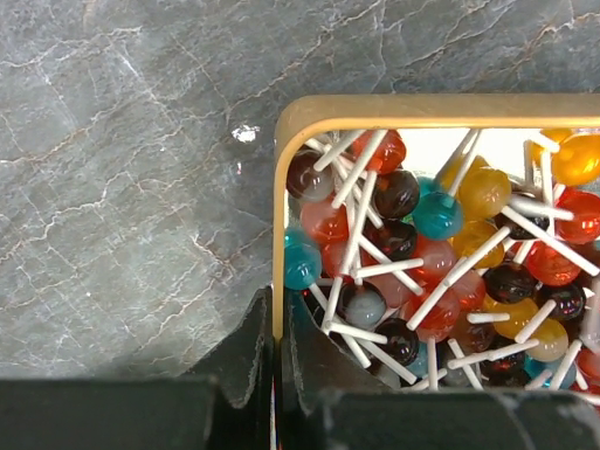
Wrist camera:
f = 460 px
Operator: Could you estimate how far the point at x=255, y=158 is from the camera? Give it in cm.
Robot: The camera is 16.1 centimeters from the point at x=255, y=158.
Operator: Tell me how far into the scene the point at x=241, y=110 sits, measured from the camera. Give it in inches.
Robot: Roughly 6.2 inches from the viewpoint.
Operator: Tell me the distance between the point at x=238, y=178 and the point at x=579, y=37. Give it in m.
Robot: About 0.120 meters apart.
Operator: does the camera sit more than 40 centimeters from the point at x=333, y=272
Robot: No
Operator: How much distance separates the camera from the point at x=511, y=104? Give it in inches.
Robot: 5.2 inches from the camera.
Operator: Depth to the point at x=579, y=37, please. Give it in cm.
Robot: Looks like 15.0 centimeters.
